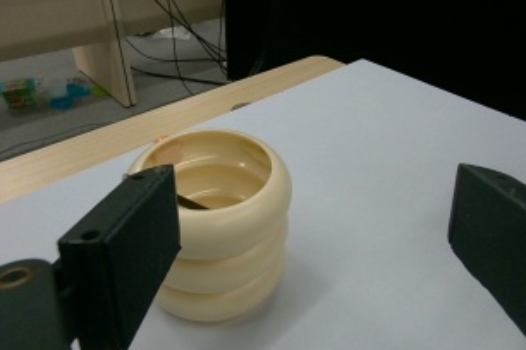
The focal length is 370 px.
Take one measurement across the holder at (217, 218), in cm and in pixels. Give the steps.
Real size ≈ 12.6 cm
Edge pixels: (200, 131), (240, 315)
Size in the image = sqrt((240 - 200)^2 + (315 - 131)^2) = 188 px
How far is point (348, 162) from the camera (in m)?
0.406
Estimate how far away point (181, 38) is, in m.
2.458
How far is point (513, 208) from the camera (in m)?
0.077
